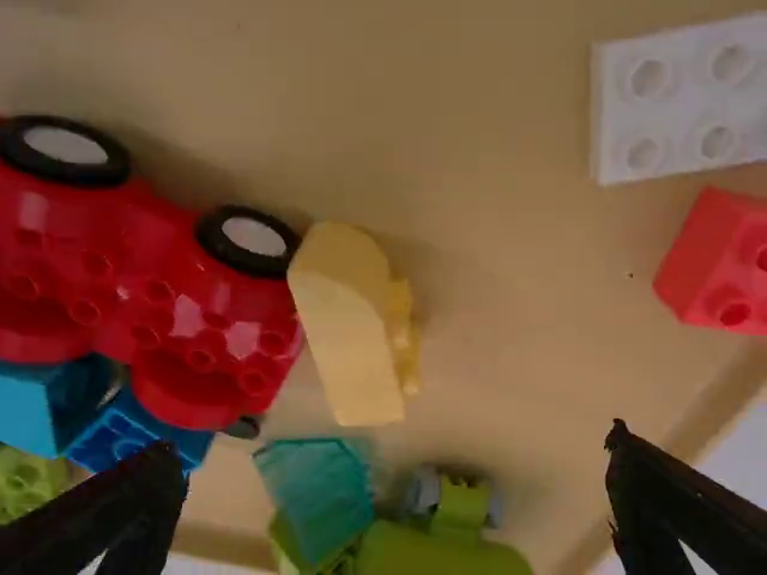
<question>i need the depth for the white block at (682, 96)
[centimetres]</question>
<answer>about 10.8 cm</answer>
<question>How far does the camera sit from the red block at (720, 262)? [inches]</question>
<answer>about 4.6 in</answer>
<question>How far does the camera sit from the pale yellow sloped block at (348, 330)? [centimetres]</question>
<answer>about 11.5 cm</answer>
